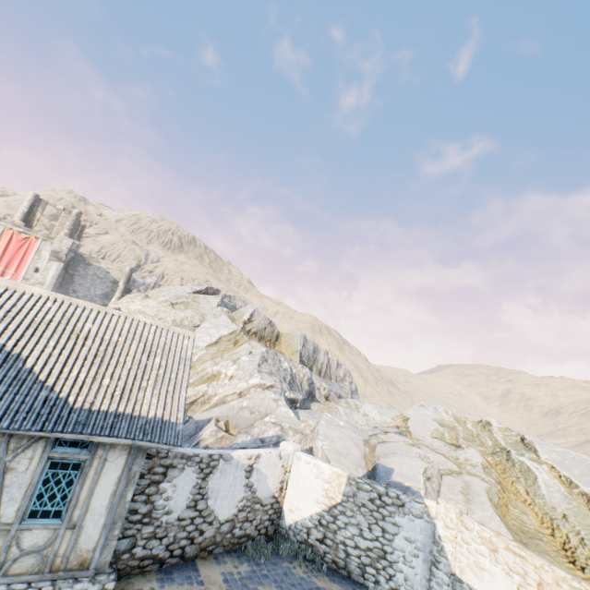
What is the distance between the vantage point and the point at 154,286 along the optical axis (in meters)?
42.2

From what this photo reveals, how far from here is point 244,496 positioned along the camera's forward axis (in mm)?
10168

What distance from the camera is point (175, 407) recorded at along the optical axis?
8357 millimetres

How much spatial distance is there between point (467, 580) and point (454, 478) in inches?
193

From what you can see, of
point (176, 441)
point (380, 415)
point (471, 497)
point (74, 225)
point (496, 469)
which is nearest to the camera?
point (176, 441)

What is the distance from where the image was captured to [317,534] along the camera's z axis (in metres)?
10.6

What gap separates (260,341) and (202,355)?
681 cm

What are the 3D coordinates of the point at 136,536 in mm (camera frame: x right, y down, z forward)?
(-4150, 6342, 7703)

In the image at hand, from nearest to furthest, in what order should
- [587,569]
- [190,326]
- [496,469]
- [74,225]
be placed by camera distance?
[587,569] → [496,469] → [190,326] → [74,225]

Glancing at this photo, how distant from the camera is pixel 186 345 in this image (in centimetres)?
1004

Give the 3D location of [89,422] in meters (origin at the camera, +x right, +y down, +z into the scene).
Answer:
(-4.85, 3.02, 6.95)

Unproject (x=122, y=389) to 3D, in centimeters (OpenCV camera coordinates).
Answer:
(-462, 254, 790)

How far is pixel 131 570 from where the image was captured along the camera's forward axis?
762 centimetres

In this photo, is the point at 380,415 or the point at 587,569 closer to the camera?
the point at 587,569

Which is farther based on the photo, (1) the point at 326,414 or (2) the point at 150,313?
(2) the point at 150,313

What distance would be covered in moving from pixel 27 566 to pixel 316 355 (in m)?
30.5

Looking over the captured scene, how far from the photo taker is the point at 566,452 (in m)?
13.7

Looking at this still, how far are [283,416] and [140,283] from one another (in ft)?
109

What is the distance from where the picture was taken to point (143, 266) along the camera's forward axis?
73567 mm

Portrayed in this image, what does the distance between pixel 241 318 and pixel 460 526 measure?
1071 inches

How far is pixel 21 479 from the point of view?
6.41 m

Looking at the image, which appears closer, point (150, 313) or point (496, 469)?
point (496, 469)

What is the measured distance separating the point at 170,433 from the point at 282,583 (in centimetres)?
581
